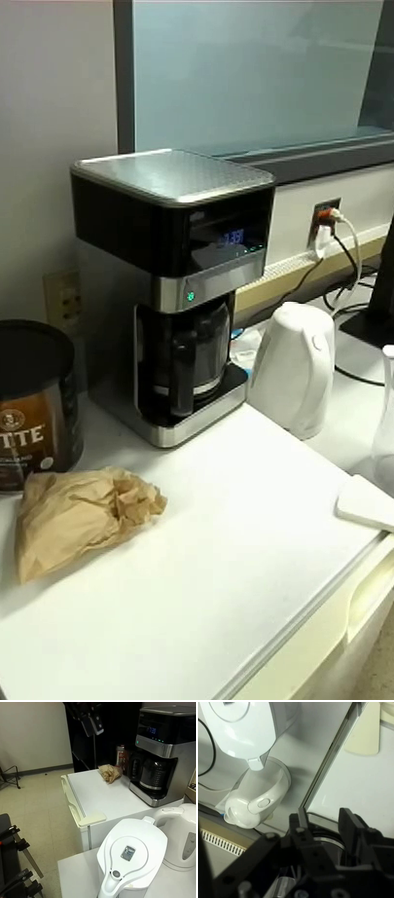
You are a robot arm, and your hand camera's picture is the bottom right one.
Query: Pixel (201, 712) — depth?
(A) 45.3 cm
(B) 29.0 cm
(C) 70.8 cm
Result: C
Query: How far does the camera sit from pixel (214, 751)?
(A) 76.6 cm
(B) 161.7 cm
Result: A
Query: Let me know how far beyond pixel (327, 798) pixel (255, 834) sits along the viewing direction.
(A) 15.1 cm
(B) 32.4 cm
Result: B
